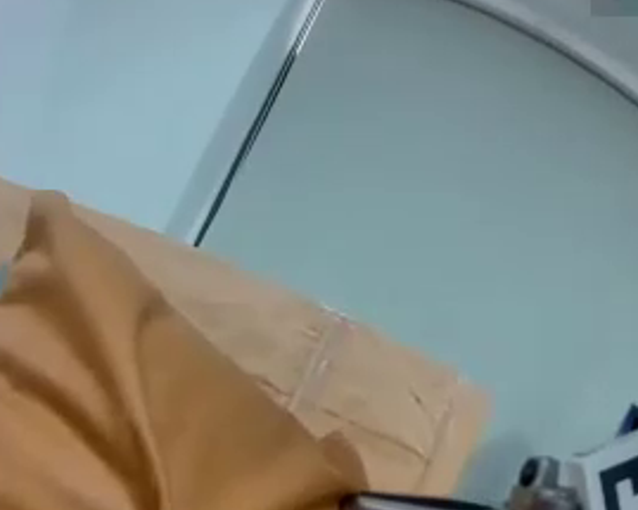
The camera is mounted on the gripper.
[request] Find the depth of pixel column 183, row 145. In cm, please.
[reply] Looks like 92 cm.
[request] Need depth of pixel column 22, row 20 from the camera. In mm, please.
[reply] I'd estimate 1082 mm.
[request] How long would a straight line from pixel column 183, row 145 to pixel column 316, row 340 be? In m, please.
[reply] It comes to 0.60 m.
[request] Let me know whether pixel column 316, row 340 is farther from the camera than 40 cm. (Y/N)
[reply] Y
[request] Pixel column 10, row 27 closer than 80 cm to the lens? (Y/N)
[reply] N
